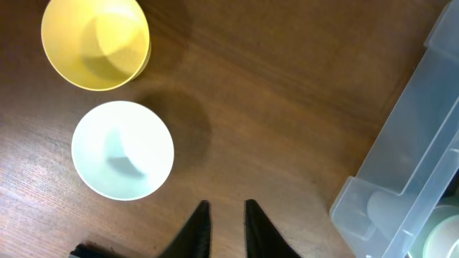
(1) The white cup near (122, 140) closer than 6 inches to the fingertips?
Solution: No.
